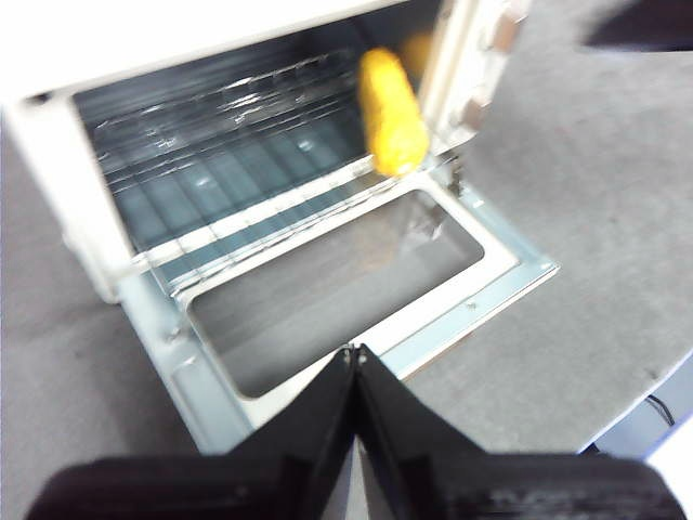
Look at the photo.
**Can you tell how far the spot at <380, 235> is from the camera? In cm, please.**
About 43.9 cm

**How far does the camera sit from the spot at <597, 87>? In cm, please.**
About 61.6 cm

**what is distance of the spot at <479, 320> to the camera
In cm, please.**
About 35.3 cm

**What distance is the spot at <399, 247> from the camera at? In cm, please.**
About 43.4 cm

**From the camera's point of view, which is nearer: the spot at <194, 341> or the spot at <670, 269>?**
The spot at <194, 341>

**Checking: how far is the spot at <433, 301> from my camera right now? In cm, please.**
About 36.2 cm

